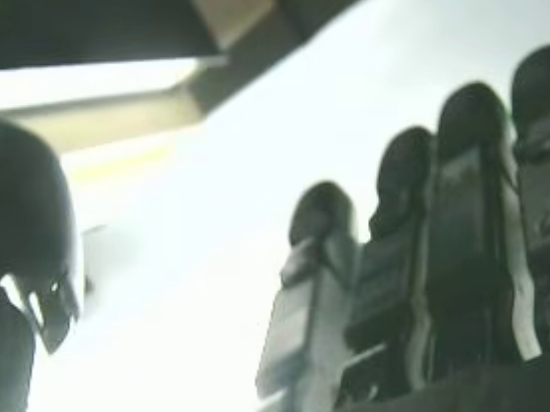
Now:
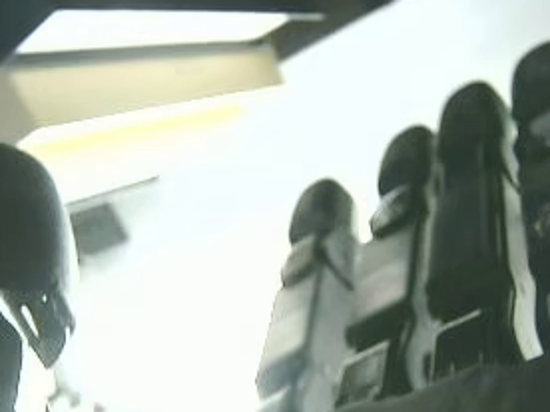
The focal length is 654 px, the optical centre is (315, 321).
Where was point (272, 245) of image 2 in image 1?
[229, 277]
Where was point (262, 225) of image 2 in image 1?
[217, 259]
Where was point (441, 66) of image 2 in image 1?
[359, 93]
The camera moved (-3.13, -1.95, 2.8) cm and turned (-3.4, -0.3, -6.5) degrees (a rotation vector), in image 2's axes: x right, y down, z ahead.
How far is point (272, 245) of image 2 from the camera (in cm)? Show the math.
Match in image 1: (229, 277)
Lens distortion: small
Without the rotation = (229, 277) rotated by (3.4, 0.3, 6.5) degrees = (240, 229)
Parallax in x = 240 - 272 = -32 px
Pixels from centre = 240 - 315 = -75 px
Depth = (focal length × move right - pixels from centre × move ahead) / parallax = (654 × (-3.13) - (-75) × 2.8) / (-32) = (-2047.02 - (-210)) / (-32) = -1837.02 / (-32) = 57.4 cm
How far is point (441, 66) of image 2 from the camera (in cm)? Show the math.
Match in image 1: (359, 93)
Lens distortion: small
Without the rotation = (359, 93) rotated by (3.4, 0.3, 6.5) degrees = (392, 55)
Parallax in x = 392 - 441 = -49 px
Pixels from centre = 392 - 315 = 77 px
Depth = (focal length × move right - pixels from centre × move ahead) / parallax = (654 × (-3.13) - 77 × 2.8) / (-49) = (-2047.02 - 215.6) / (-49) = -2262.62 / (-49) = 46.2 cm
